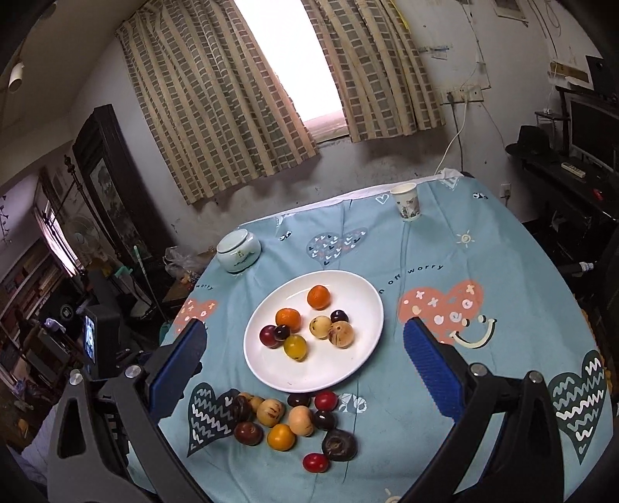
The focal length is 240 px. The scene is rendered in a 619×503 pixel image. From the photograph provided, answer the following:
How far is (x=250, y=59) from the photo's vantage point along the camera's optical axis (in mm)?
801

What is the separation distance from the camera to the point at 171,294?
132.9 centimetres

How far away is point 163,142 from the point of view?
1.132 meters

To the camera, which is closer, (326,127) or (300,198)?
(326,127)

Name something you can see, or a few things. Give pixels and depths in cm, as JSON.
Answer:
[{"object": "white plate", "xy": [360, 310], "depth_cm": 40.2}, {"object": "blue tablecloth", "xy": [484, 248], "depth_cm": 37.6}]

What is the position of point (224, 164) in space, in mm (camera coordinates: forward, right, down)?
(1231, -465, -501)

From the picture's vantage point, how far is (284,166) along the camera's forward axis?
1.131m

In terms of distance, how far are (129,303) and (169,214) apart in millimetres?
1523

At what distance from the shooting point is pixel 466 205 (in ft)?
1.613

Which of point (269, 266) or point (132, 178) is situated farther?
point (132, 178)

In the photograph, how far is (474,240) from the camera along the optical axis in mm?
404

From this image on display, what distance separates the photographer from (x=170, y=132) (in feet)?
3.624

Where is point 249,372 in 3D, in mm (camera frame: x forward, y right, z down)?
(383, -103, 215)

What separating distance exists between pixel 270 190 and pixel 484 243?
1.154 m

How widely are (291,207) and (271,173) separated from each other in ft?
1.079

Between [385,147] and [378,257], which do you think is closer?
[378,257]

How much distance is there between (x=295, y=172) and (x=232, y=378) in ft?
3.594

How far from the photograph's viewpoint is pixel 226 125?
1035mm
